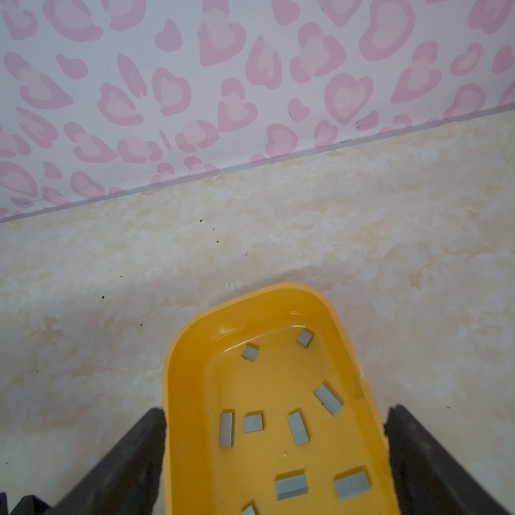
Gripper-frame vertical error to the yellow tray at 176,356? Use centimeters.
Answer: down: 11.4
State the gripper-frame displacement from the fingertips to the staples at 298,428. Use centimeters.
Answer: right: 2.5, down: 16.2, forward: 10.8
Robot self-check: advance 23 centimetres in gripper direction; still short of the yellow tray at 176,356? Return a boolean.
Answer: False
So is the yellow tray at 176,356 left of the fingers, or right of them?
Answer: left
